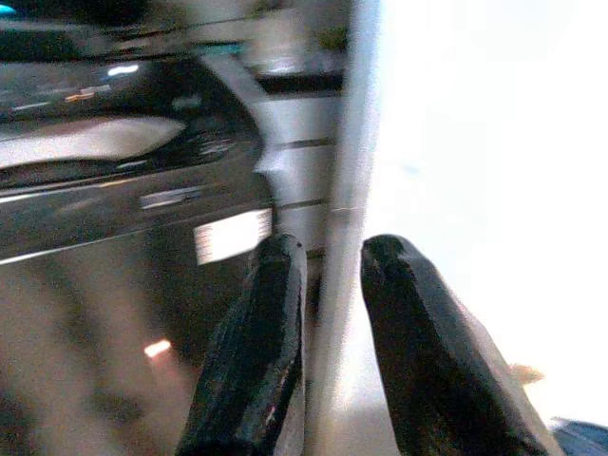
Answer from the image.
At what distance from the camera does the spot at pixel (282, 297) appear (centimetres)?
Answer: Depth: 7.1 centimetres.
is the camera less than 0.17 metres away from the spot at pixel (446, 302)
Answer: Yes
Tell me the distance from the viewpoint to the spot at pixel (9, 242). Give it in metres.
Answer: 0.287 metres.
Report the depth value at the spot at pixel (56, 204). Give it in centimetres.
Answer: Roughly 29.1 centimetres.
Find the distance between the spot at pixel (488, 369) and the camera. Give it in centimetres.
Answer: About 6.0 centimetres.
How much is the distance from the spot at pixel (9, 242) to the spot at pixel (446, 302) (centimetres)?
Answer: That's roughly 33.0 centimetres.
